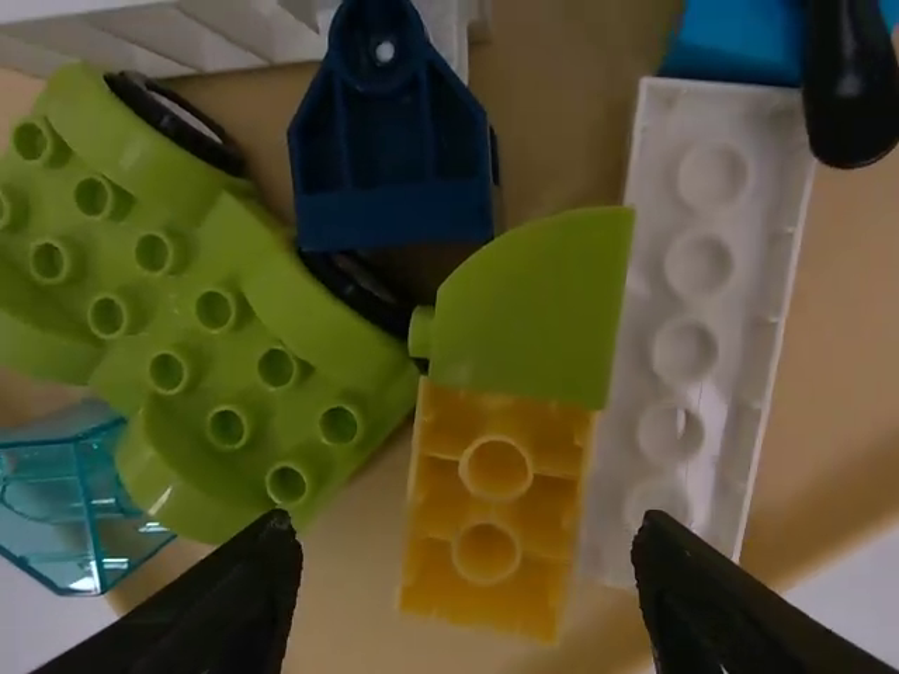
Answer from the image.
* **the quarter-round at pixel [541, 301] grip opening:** 0.03 m
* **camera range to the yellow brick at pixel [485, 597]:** 0.10 m
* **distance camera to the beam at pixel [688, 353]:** 0.10 m
